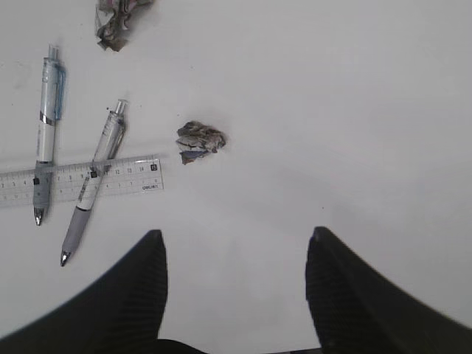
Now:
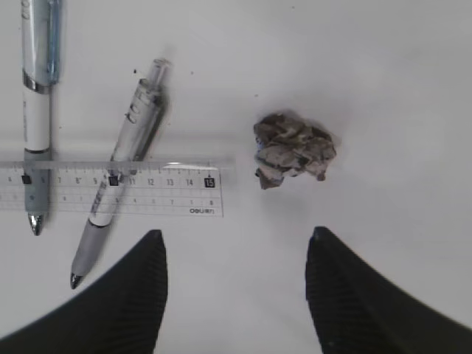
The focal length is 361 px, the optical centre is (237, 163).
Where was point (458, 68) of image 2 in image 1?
[276, 90]
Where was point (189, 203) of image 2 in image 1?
[142, 182]
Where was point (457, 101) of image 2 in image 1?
[280, 107]
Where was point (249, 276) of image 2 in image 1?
[185, 235]
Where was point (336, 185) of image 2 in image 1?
[229, 162]
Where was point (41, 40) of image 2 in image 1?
[53, 94]
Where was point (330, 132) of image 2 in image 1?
[220, 131]
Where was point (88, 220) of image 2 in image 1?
[76, 206]
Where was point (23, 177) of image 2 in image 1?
[34, 179]
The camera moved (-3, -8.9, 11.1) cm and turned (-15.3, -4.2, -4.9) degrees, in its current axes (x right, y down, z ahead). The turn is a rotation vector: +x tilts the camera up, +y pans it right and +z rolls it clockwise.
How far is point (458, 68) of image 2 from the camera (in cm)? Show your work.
Match in image 1: (276, 90)
Lens distortion: small
Corrected for the turn = (276, 90) rotated by (15.3, 4.2, 4.9) degrees = (320, -15)
Shift in x = 320 - 458 = -138 px
Pixels from centre = 320 - 237 = 83 px
Depth = (focal length · move right - pixels from centre · move ahead) / shift = (361 · (-3) - 83 · 11.1) / (-138) = (-1083 - 921.3) / (-138) = -2004.3 / (-138) = 14.5 cm
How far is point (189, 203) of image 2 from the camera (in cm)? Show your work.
Match in image 1: (142, 182)
Lens distortion: small
Corrected for the turn = (142, 182) rotated by (15.3, 4.2, 4.9) degrees = (171, 78)
Shift in y = 78 - 203 = -125 px
Pixels from centre = 78 - 163 = -85 px
Depth = (focal length · move down - pixels from centre · move ahead) / shift = (361 · (-8.9) - (-85) · 11.1) / (-125) = (-3212.9 - (-943.5)) / (-125) = -2269.4 / (-125) = 18.2 cm
